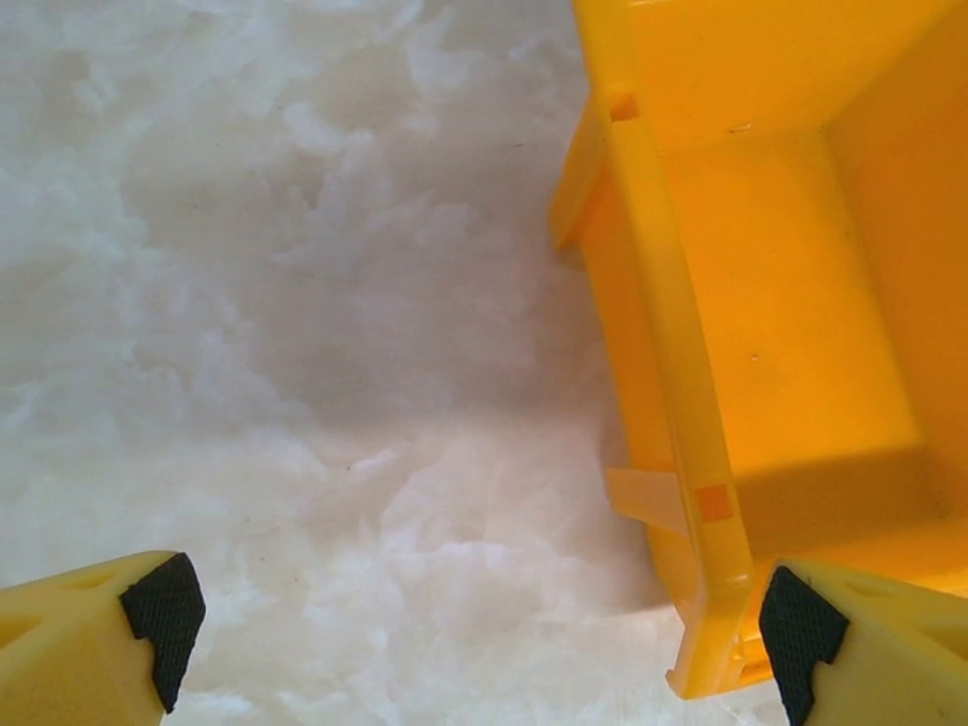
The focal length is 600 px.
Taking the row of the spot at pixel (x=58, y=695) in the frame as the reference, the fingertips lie above it.
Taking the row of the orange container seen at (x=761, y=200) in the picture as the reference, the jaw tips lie below it.
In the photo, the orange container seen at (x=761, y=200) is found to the right of the gripper.
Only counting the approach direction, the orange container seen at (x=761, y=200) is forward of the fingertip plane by 6 inches.
